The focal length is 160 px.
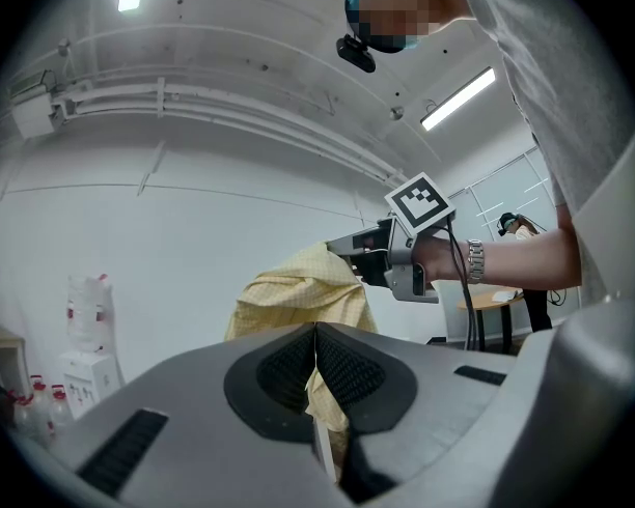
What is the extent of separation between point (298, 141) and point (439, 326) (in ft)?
11.122

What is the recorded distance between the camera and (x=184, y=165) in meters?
1.081

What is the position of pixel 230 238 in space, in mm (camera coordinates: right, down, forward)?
(-694, -117, 1155)

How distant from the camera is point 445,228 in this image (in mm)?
162

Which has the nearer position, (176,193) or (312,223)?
(176,193)

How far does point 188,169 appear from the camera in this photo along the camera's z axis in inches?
43.14

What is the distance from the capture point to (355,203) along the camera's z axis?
7.098 feet

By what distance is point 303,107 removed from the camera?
1725mm

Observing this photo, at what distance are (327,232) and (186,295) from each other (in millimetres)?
1409

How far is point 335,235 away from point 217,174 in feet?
4.543

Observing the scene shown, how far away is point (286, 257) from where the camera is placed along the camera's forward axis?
1.363 metres

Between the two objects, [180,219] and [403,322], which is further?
[403,322]

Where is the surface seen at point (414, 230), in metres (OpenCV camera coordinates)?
(0.113, -0.026, 0.164)

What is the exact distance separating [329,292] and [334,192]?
80.32 inches

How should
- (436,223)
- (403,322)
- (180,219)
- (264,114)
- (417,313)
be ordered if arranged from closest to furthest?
(436,223) → (180,219) → (264,114) → (403,322) → (417,313)

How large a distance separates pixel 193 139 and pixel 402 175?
2.796 metres

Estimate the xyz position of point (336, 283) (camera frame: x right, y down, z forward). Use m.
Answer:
(0.023, 0.036, 0.186)

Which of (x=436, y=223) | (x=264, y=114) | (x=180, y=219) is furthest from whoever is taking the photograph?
(x=264, y=114)

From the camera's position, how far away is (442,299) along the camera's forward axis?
2.128m

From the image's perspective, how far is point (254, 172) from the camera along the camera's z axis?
1.468 meters

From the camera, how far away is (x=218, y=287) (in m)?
1.009

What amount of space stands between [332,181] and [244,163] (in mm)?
1186

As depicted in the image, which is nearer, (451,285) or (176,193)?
(176,193)
